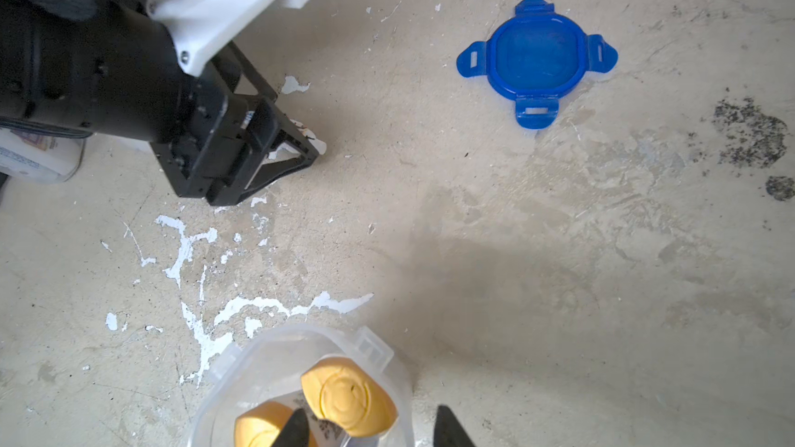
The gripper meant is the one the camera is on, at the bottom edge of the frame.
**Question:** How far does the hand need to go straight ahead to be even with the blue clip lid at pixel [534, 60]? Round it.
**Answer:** 25 cm.

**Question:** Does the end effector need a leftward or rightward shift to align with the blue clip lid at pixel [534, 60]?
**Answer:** Right.

